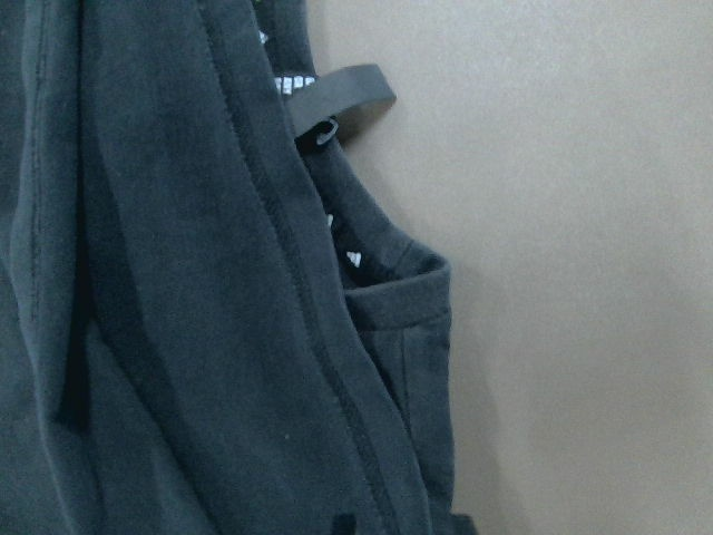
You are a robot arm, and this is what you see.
Looking through the camera, the surface at [35, 314] is about 18.3cm away.
Relative to the camera, the surface at [386, 451] sits at a depth of 16.3cm.
In camera coordinates, the surface at [378, 369] has a depth of 17.1cm.
The camera sees the surface at [175, 507] at a depth of 17.7cm.
The range from the camera to the surface at [407, 275] is 17.6cm.
